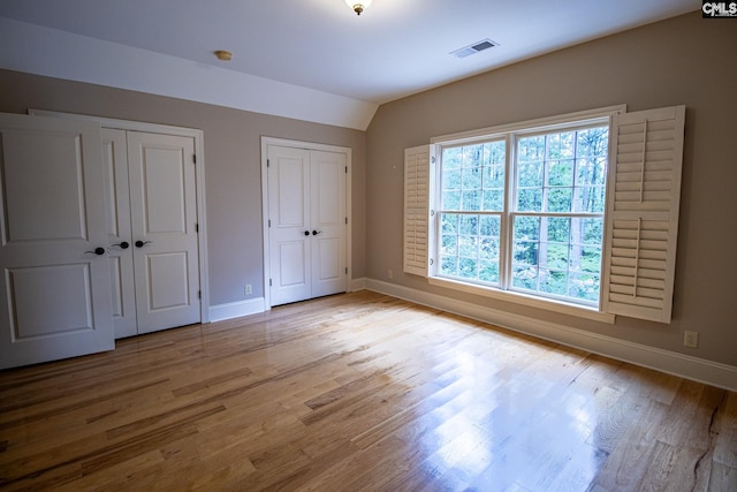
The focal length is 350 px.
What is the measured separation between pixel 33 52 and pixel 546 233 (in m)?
4.79

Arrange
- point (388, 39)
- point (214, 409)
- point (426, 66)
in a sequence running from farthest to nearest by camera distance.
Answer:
point (426, 66) > point (388, 39) > point (214, 409)

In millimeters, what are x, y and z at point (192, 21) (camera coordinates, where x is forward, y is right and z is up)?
(2719, -1369, 1750)

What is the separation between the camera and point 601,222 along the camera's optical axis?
3084 millimetres

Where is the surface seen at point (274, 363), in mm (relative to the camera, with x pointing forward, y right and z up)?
(2988, -804, -1006)

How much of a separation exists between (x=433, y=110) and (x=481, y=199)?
1312 mm

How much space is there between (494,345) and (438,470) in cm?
180

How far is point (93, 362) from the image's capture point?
300 centimetres

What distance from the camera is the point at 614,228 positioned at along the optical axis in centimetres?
291

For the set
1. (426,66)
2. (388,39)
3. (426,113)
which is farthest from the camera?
(426,113)

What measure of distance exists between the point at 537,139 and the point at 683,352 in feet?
7.17

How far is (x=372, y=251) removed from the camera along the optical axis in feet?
17.9

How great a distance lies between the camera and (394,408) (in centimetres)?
232

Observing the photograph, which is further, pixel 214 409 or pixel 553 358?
pixel 553 358

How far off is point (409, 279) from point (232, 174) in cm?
266

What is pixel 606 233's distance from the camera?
9.73ft

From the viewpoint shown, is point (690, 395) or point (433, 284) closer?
point (690, 395)

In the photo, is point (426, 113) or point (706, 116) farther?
point (426, 113)

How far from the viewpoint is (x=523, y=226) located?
3650 millimetres

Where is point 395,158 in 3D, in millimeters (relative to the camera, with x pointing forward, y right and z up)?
(4926, 382, 1236)

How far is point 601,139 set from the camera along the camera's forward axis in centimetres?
310

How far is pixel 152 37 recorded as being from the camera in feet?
9.78

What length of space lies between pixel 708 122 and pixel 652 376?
1938 mm
